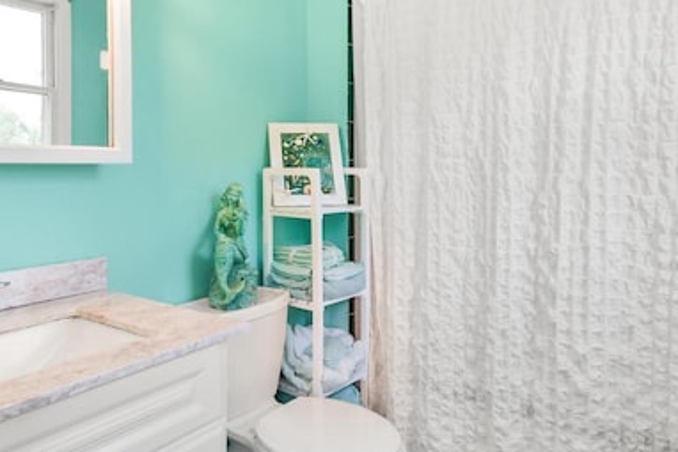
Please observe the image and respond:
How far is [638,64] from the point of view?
1711 mm

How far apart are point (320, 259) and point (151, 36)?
94 cm

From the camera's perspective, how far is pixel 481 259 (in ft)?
6.69

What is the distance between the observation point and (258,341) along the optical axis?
187cm

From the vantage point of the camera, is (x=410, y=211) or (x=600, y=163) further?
(x=410, y=211)

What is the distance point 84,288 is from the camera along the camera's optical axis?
62.6 inches

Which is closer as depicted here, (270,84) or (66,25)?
(66,25)

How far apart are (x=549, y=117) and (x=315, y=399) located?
47.5 inches

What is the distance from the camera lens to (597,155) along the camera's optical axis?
1.78 metres

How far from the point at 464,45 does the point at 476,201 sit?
56 cm

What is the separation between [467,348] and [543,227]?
0.51 m

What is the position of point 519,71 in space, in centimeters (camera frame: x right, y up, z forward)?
(61, 53, 191)

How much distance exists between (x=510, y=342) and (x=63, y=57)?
65.2 inches

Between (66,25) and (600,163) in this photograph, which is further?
(600,163)

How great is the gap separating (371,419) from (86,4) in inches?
59.1

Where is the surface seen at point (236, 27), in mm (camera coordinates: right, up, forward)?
(-378, 735, 2017)

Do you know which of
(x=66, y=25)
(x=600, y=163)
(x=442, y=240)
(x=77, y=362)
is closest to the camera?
(x=77, y=362)

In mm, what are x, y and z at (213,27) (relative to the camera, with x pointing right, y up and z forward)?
(-444, 704, 1926)

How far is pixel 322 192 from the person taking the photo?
86.7 inches

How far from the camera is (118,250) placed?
5.54 feet

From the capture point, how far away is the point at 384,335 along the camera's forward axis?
2310 mm

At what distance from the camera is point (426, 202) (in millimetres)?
2137

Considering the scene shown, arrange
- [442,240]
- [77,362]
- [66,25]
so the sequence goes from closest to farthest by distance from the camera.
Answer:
[77,362], [66,25], [442,240]
